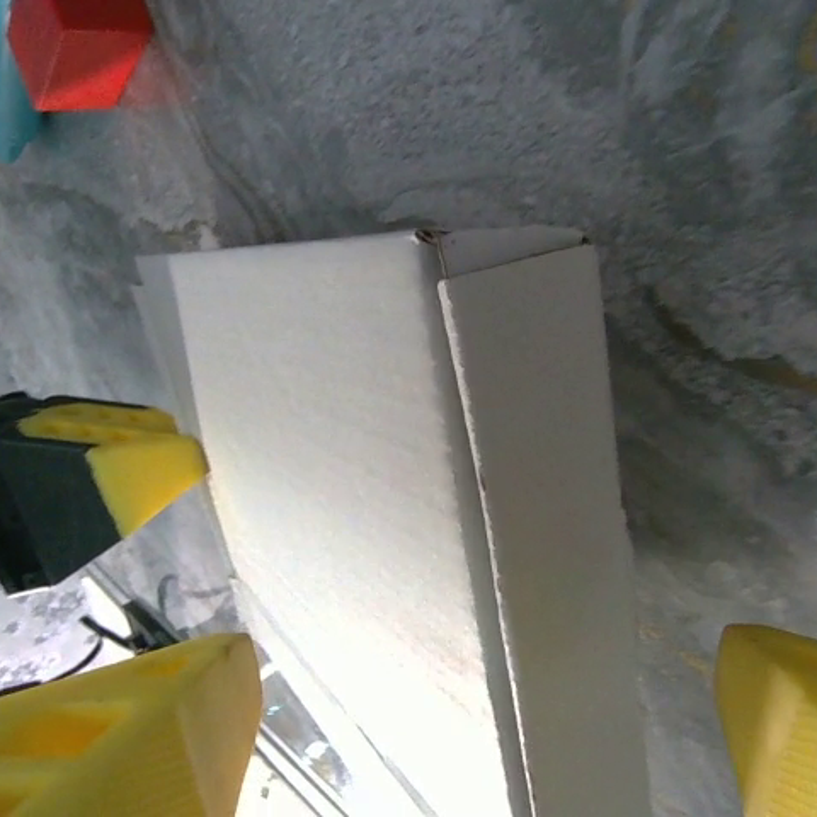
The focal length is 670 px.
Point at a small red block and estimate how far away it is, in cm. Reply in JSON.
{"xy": [79, 50], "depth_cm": 22.4}
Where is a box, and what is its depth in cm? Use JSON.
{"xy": [397, 395], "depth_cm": 9.5}
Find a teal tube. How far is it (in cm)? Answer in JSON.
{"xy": [4, 118], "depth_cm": 31.3}
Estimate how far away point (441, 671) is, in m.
0.112
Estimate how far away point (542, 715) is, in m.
0.101
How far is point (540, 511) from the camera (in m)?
0.094
